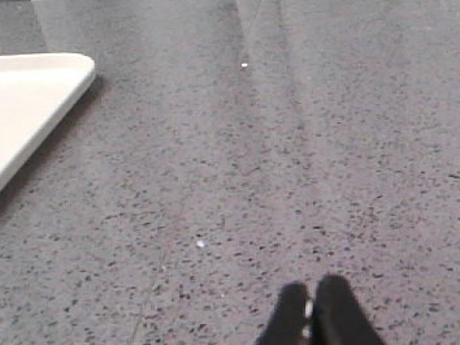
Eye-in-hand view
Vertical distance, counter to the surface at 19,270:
0.0 centimetres
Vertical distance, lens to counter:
15.5 centimetres
